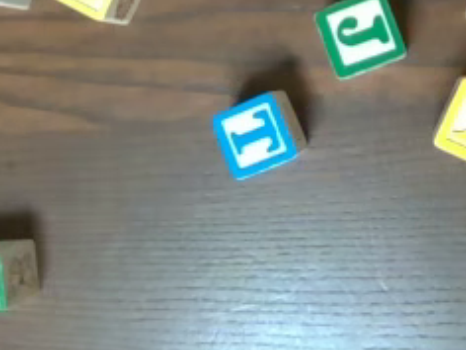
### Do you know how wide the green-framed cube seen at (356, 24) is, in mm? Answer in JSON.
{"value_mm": 30}

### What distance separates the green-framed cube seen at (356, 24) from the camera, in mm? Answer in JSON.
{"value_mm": 264}

